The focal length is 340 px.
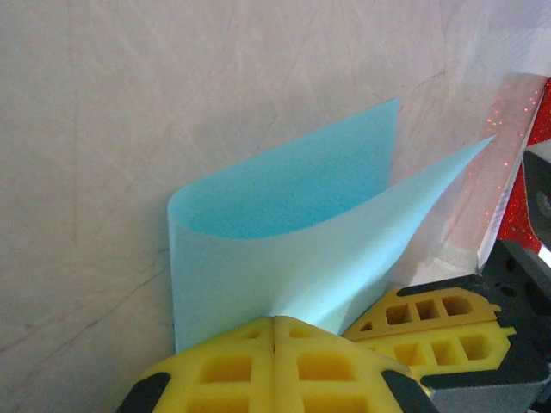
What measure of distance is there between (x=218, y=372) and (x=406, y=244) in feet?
0.42

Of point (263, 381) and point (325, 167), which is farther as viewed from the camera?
point (325, 167)

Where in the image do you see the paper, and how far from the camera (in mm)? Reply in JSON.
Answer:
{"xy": [284, 249], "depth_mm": 88}

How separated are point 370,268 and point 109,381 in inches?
4.17

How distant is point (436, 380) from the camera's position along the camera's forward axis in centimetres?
11.5

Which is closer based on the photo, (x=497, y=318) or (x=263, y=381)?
(x=263, y=381)

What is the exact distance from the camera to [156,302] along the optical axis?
69 millimetres

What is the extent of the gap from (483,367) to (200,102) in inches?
4.91

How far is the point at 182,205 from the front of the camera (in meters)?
0.07

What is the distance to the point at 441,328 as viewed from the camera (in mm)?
132

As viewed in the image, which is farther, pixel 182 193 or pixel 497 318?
pixel 497 318

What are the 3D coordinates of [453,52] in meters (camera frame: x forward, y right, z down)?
(0.139, 0.076, -0.065)

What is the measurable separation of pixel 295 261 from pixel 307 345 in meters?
0.03

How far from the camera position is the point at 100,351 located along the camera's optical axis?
63 millimetres

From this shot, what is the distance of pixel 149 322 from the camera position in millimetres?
69

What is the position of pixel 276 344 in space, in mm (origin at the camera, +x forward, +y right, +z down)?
(74, 1, 30)

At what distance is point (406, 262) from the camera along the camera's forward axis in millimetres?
181

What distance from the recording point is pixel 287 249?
89 millimetres
